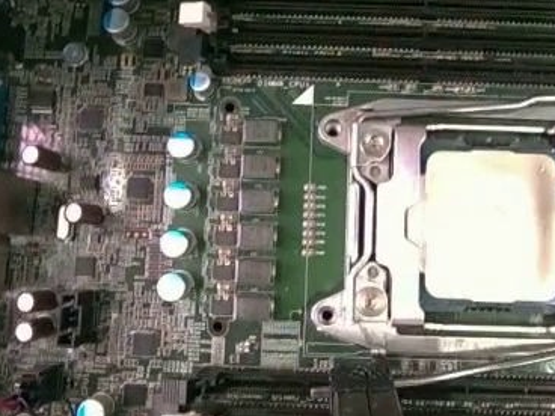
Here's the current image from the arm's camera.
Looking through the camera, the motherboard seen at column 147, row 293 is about 183 mm away.
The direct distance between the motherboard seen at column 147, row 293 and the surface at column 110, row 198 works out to 31 mm.
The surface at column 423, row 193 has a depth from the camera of 172 mm.
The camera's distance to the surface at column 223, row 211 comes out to 182 mm.
